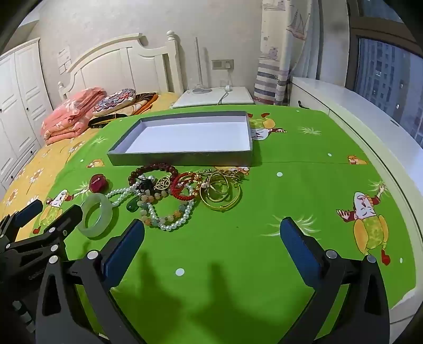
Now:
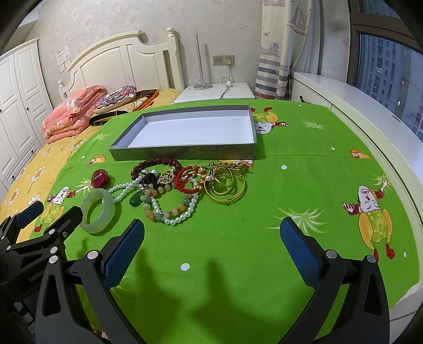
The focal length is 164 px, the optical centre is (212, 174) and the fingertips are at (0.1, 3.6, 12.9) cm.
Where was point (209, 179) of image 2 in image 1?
[205, 187]
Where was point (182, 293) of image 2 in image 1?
[183, 296]
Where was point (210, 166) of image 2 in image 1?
[206, 173]
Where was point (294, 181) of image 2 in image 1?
[289, 188]
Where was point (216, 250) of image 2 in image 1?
[213, 255]
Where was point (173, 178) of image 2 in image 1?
[170, 185]
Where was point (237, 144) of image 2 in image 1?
[233, 150]
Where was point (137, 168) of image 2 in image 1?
[134, 173]
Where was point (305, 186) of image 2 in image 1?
[300, 193]
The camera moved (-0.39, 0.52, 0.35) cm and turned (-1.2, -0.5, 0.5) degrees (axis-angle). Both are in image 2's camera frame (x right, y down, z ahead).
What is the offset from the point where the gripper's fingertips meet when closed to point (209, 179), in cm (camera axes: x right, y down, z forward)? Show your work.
In image 1: (205, 187)
Lens distortion: small
Corrected for the turn = (205, 187) rotated by (1.2, 0.5, -0.5) degrees = (207, 184)
Shift in y = 184 − 179 = 5 px, too small to triangulate
Depth ≈ 22.5 cm
Right of the camera = (x − centre x) × depth / focal length = (209 − 212) × 22.5 / 164 = -0.4 cm
Down from the camera = (y − centre y) × depth / focal length = (179 − 174) × 22.5 / 164 = 0.7 cm
From the fingertips = (right, down, depth) − fingertips = (-0.4, 0.7, 22.5) − (0.1, 3.6, 12.9) = (-0.5, -2.9, 9.6) cm
If I closed now, would that point be between the fingertips? no
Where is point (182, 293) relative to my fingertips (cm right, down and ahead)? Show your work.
In image 1: (183, 296)
Lens distortion: too large to triangulate
Depth ≈ 13.5 cm
Right of the camera ≈ -3.1 cm
Down from the camera ≈ 12.3 cm
From the fingertips = (right, down, depth) − fingertips = (-3.1, 12.3, 13.5) − (0.1, 3.6, 12.9) = (-3.2, 8.7, 0.6) cm
If I closed now, would that point be between the fingertips? no
